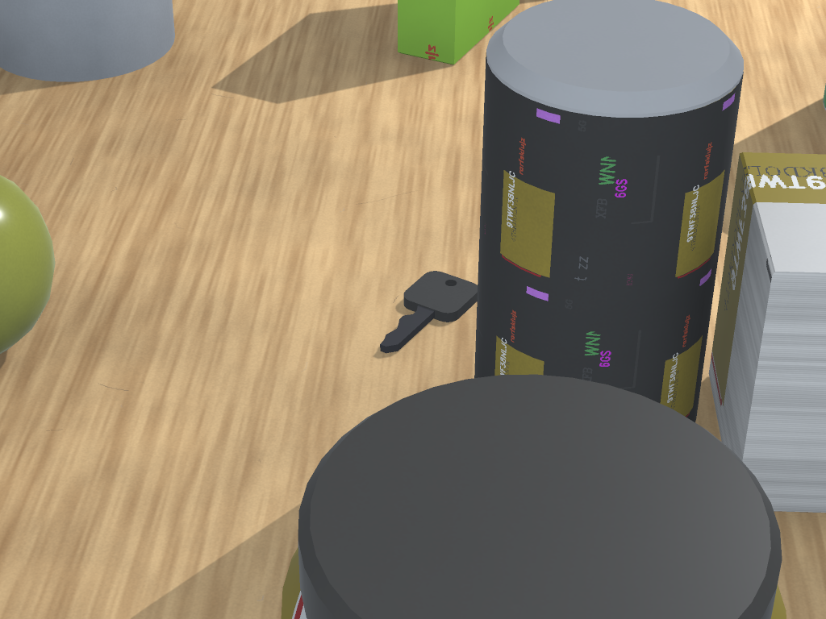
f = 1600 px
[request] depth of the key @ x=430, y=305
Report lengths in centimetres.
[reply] 51.9 centimetres
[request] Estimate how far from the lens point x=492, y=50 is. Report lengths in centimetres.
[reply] 41.0 centimetres
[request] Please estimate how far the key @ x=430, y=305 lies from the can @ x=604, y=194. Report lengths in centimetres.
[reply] 13.2 centimetres
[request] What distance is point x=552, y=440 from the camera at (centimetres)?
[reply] 27.6 centimetres
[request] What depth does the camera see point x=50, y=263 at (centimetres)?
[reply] 48.7 centimetres
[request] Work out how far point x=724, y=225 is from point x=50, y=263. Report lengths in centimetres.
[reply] 23.7 centimetres
